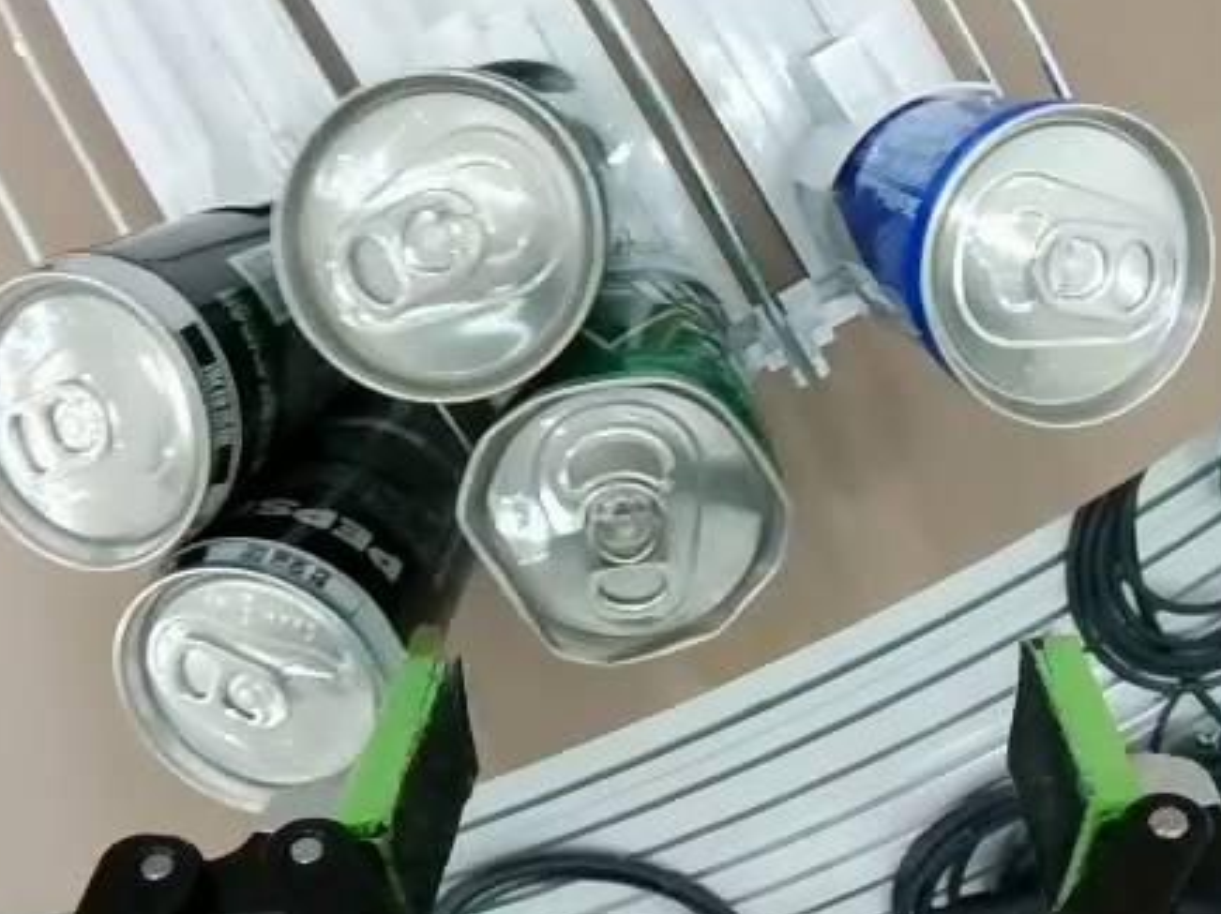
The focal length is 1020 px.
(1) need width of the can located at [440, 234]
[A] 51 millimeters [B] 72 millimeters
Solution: [A]
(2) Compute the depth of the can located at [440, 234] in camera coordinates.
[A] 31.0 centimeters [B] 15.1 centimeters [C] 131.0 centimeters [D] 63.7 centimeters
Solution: [B]
